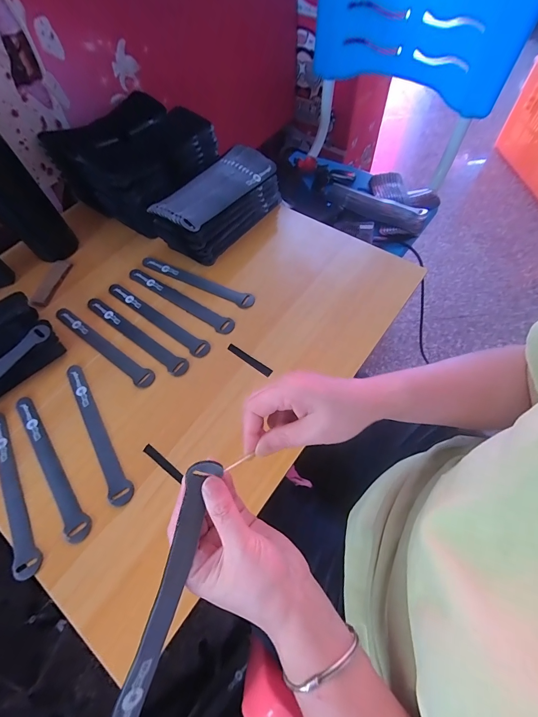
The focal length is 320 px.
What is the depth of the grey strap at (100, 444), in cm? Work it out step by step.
Opposite edges: (78, 366), (124, 505)
True size ~ 17.7 cm
Apparent size = sqrt((124 - 78)**2 + (505 - 366)**2) = 146 px
Depth = focal length * true size / apparent size = 320 * 17.7 / 146 = 38.8 cm
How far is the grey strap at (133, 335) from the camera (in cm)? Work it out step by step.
Opposite edges: (87, 303), (186, 372)
True size ~ 16.9 cm
Apparent size = sqrt((186 - 87)**2 + (372 - 303)**2) = 121 px
Depth = focal length * true size / apparent size = 320 * 16.9 / 121 = 44.7 cm
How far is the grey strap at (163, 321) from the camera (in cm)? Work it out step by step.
Opposite edges: (109, 289), (208, 353)
True size ~ 17.0 cm
Apparent size = sqrt((208 - 109)**2 + (353 - 289)**2) = 118 px
Depth = focal length * true size / apparent size = 320 * 17.0 / 118 = 46.1 cm
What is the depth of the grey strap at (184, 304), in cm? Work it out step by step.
Opposite edges: (129, 274), (232, 330)
True size ~ 17.3 cm
Apparent size = sqrt((232 - 129)**2 + (330 - 274)**2) = 117 px
Depth = focal length * true size / apparent size = 320 * 17.3 / 117 = 47.3 cm
